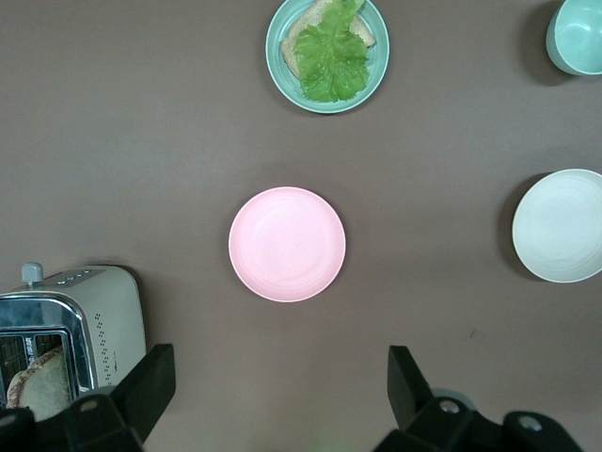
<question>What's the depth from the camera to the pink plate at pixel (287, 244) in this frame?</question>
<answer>It's about 64.7 centimetres away.</answer>
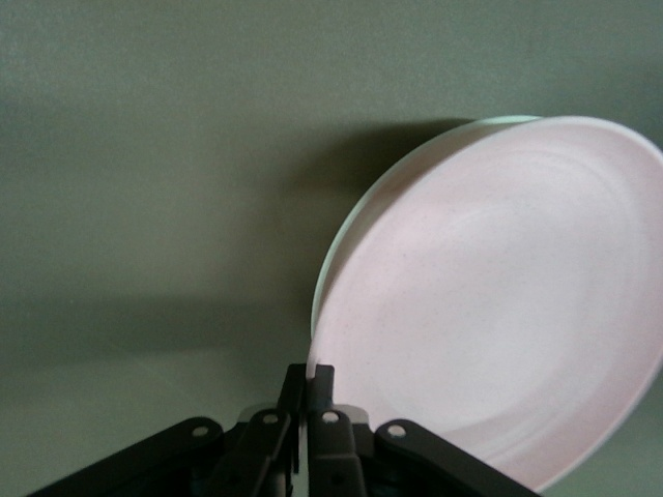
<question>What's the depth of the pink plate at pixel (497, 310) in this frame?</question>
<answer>It's about 19.7 centimetres away.</answer>
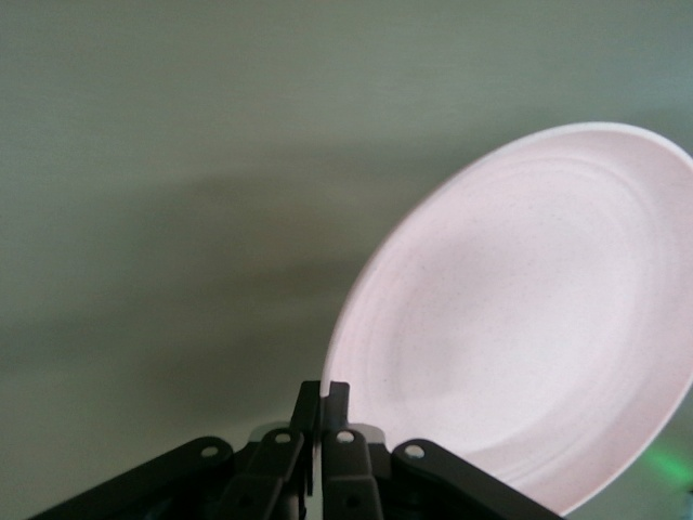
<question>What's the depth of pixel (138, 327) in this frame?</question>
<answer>It's about 31.2 centimetres away.</answer>
